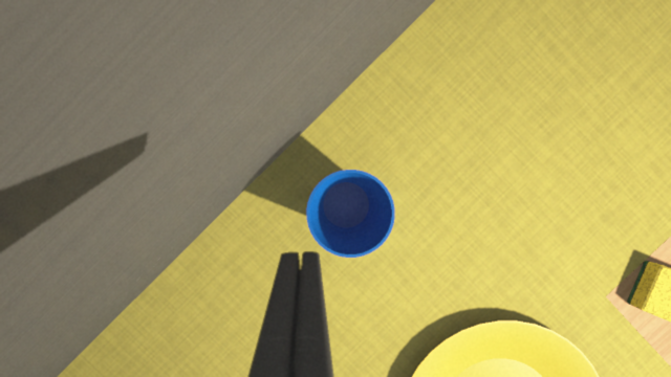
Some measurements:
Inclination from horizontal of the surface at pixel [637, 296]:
89°
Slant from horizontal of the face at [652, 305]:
1°
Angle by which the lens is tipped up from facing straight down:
3°
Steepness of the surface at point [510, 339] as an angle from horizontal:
22°
